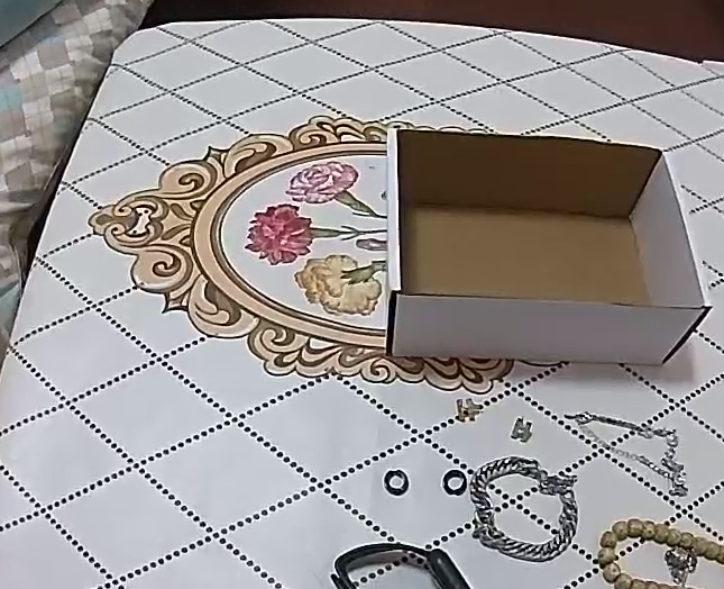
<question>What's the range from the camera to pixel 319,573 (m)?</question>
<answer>0.335 metres</answer>
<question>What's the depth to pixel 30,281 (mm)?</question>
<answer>431 millimetres</answer>
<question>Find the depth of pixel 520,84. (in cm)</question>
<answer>53.1 centimetres</answer>
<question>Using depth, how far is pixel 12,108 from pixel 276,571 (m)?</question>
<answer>0.419 metres</answer>
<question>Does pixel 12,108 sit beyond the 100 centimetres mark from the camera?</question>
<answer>no</answer>
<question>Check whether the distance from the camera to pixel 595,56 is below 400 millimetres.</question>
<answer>no</answer>
